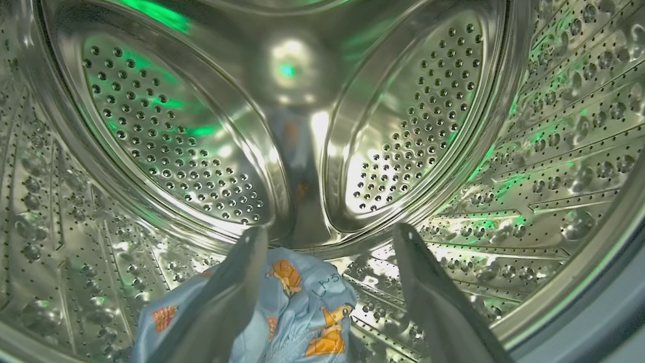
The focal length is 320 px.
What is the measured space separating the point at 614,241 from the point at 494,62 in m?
0.30

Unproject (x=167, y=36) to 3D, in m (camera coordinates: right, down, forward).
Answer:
(-0.164, -0.154, 0.342)

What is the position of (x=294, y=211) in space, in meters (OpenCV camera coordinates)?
(-0.040, 0.042, 0.453)

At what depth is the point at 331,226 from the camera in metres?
0.46

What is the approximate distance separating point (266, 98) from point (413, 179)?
22.9 centimetres

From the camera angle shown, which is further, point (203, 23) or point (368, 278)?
point (368, 278)

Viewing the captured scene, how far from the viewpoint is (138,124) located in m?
0.40

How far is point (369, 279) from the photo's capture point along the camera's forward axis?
1.338 feet

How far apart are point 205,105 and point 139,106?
81mm

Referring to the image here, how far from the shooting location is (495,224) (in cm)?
34.2

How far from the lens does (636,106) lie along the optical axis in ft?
0.75

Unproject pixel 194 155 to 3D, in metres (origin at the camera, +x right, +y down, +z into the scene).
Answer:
(-0.165, -0.033, 0.422)

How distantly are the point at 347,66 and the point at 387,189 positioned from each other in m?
0.19

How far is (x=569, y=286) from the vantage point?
0.523 ft

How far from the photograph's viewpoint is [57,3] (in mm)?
315

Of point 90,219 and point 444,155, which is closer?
point 90,219

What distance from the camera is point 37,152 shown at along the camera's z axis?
32.5 centimetres

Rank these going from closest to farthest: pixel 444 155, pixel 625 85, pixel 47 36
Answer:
pixel 625 85 → pixel 47 36 → pixel 444 155

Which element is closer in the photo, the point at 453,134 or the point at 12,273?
the point at 12,273

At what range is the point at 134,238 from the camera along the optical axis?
1.270 feet

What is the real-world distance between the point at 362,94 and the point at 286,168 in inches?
5.22

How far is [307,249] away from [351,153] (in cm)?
16.2

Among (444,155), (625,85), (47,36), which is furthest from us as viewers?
(444,155)
